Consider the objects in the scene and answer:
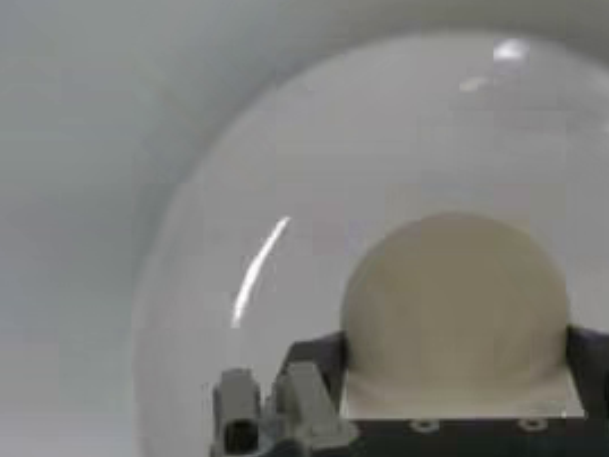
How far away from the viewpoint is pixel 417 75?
1.119 ft

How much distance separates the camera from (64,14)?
0.373m

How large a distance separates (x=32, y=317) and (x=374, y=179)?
0.582 ft

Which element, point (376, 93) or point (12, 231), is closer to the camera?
point (376, 93)

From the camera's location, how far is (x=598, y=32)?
1.151 feet

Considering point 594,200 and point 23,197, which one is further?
point 23,197

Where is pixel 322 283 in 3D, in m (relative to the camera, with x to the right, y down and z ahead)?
(0.010, 0.026, 0.364)

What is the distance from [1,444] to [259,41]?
230 mm

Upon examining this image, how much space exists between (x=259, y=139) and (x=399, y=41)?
0.078 metres

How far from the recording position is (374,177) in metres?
0.355

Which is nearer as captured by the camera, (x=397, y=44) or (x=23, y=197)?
(x=397, y=44)

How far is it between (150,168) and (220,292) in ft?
0.229

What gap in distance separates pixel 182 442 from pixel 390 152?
0.169 meters

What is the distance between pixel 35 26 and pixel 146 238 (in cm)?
11.4

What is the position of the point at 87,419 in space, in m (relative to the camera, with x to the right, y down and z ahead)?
(-0.102, 0.092, 0.388)

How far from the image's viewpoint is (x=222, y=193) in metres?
0.352

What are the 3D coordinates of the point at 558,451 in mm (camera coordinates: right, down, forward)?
(52, 46, 149)

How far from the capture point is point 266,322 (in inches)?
14.46

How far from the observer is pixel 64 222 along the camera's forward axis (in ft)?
1.251

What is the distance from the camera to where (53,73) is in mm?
376

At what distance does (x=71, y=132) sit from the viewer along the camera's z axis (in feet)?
1.239
